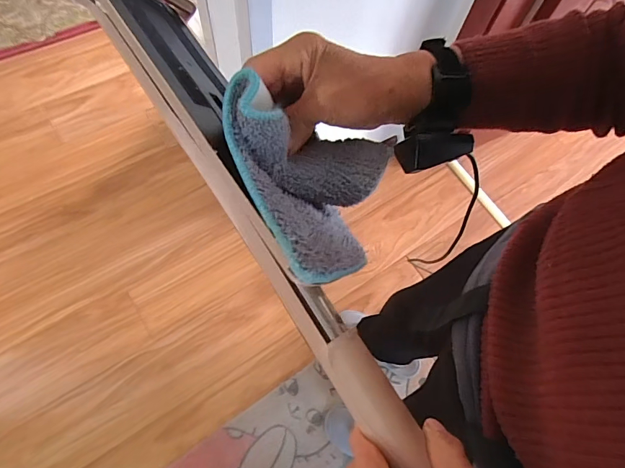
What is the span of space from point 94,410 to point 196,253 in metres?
0.493

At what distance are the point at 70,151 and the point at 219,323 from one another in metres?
0.721

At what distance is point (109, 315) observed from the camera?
1.176 meters

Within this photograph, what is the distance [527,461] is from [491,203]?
1.288 metres

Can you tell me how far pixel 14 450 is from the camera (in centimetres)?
100.7

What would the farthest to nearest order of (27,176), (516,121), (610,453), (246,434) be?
(27,176) → (246,434) → (516,121) → (610,453)

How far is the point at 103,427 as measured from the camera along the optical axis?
3.504 feet

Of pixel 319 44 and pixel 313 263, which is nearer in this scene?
pixel 313 263

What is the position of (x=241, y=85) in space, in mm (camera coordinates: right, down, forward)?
(-49, -104, 282)

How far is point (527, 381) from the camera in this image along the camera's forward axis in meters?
0.260

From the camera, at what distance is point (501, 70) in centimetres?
31.8

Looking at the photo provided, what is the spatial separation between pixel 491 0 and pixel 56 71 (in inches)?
51.67

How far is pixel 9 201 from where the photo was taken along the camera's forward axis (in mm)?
1215

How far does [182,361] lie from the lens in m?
1.166

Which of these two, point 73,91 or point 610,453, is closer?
point 610,453

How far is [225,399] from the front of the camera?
1.148 m

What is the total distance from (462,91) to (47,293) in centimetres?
122.8

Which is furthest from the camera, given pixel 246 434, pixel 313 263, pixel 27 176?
pixel 27 176

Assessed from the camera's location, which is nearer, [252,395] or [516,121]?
[516,121]

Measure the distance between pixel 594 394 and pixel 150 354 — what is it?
1.162 m

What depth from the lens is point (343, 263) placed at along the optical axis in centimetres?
30.2

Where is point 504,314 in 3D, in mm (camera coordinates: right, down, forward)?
(146, 61, 298)

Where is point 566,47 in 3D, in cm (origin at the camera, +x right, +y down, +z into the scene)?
(20.6, -15.1, 31.6)
